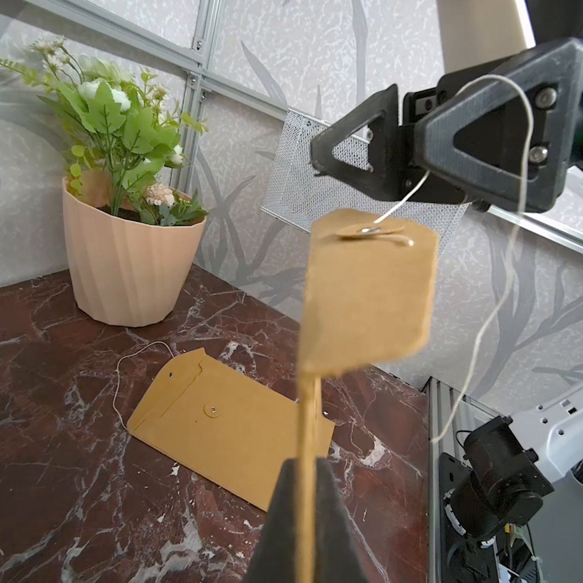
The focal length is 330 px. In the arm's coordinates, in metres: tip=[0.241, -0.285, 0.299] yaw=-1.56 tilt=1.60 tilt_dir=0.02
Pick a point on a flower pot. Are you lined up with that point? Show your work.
Flower pot: at (129, 260)
Where the gripper would land if it went straight down: (307, 474)
Gap right in the image ≈ -0.212 m
Gap up in the image ≈ 0.366 m
Image right, in the arm's axes = (cos(yaw), sin(yaw)) = (cos(-1.56), sin(-1.56)) = (0.011, -1.000)
Image up, in the arm's axes = (-sin(yaw), cos(yaw)) = (1.000, 0.011)
Move = gap right × image right + gap up × image up = -0.212 × (0.011, -1.000) + 0.366 × (1.000, 0.011) = (0.364, 0.216) m
Goal = tip + move = (0.241, -0.285) + (0.364, 0.216) = (0.605, -0.069) m
Distance to move = √(0.364² + 0.216²) = 0.423 m
Lined up (within 0.02 m)? 0.423 ≥ 0.02, so no
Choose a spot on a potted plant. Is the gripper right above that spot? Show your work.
Potted plant: at (132, 223)
Where the gripper would land if it went straight down: (307, 474)
Gap right in the image ≈ -0.211 m
Gap up in the image ≈ 0.360 m
Image right, in the arm's axes = (cos(yaw), sin(yaw)) = (cos(-1.56), sin(-1.56)) = (0.011, -1.000)
Image up, in the arm's axes = (-sin(yaw), cos(yaw)) = (1.000, 0.011)
Move = gap right × image right + gap up × image up = -0.211 × (0.011, -1.000) + 0.360 × (1.000, 0.011) = (0.358, 0.215) m
Goal = tip + move = (0.241, -0.285) + (0.358, 0.215) = (0.599, -0.070) m
Distance to move = √(0.358² + 0.215²) = 0.418 m
Lined up (within 0.02 m)? 0.418 ≥ 0.02, so no
